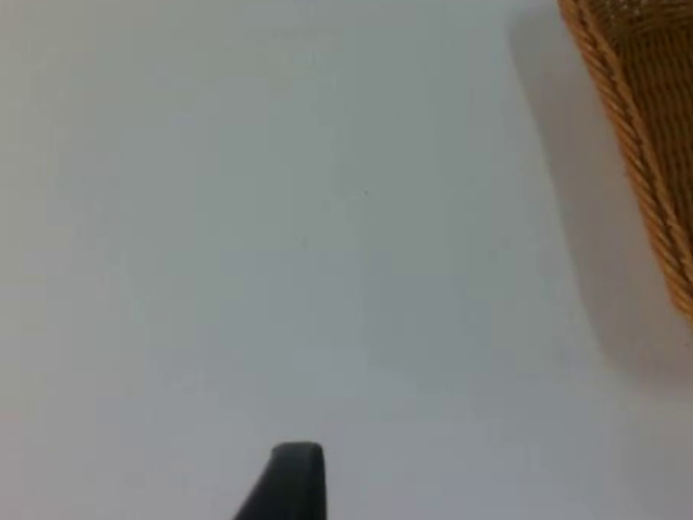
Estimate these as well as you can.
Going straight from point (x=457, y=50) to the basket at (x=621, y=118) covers 167 mm.
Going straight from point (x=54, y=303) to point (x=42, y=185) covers 92 mm.
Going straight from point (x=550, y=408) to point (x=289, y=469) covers 333 mm.
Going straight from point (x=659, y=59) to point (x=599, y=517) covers 310 mm.
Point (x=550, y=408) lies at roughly 451 mm from the camera.
